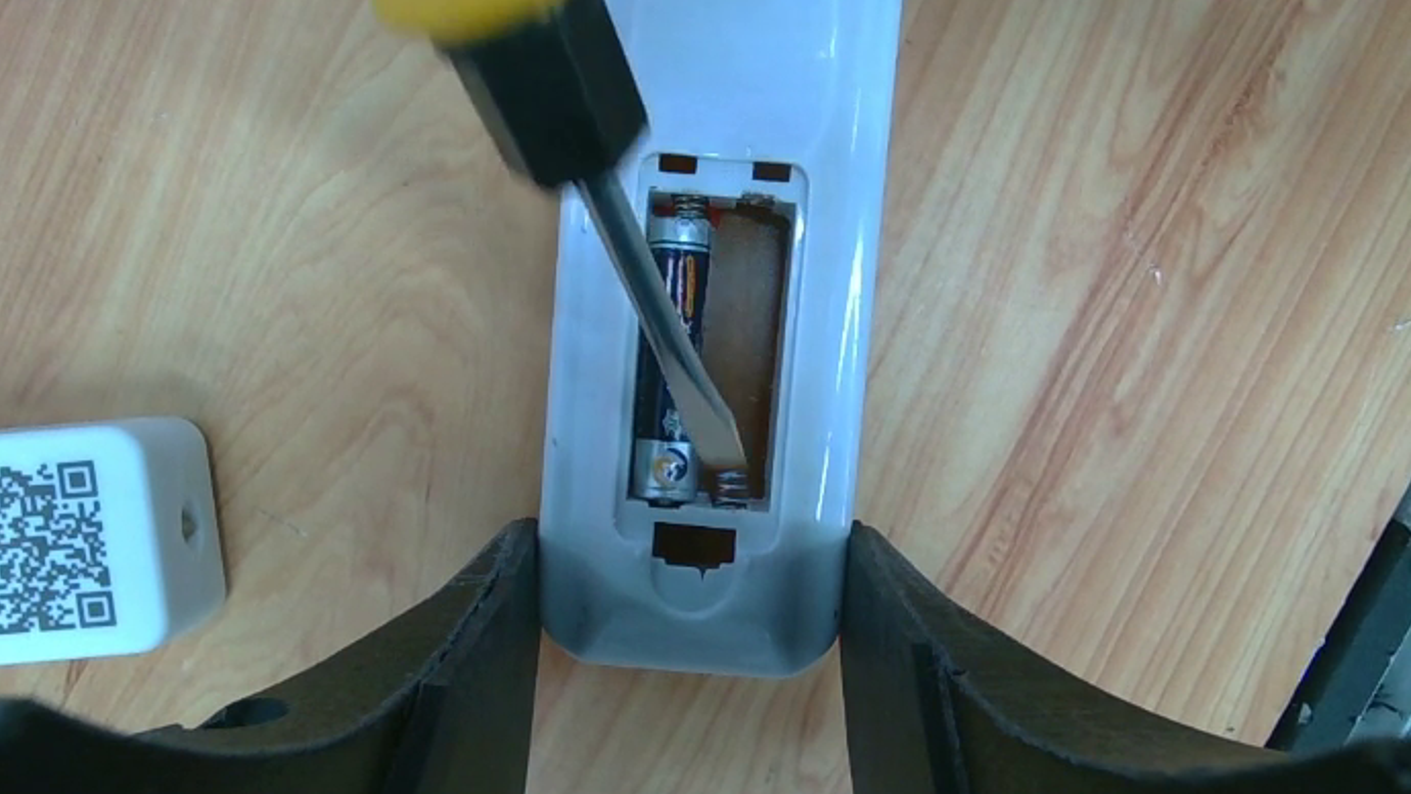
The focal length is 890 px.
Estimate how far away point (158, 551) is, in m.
0.13
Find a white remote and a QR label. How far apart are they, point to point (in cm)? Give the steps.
White remote: at (741, 46), depth ≈ 12.5 cm
QR label: at (5, 545), depth ≈ 13.0 cm
Offset across the image ≈ 13.1 cm
Depth offset = 13.0 - 12.5 = 0.5 cm
Total distance = √(offset across the image² + depth offset²) = √(13.1² + 0.5²) = 13.1 cm
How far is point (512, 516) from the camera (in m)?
0.15
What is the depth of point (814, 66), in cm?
12.6
